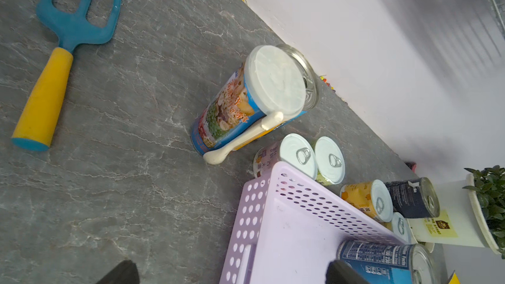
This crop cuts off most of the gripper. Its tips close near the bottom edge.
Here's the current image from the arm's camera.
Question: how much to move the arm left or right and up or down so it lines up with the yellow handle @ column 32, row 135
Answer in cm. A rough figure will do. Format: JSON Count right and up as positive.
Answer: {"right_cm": -17, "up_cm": 3}

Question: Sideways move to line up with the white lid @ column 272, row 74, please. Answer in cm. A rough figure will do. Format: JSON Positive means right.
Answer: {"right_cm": 4}

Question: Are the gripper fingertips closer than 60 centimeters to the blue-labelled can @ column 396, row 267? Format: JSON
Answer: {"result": true}

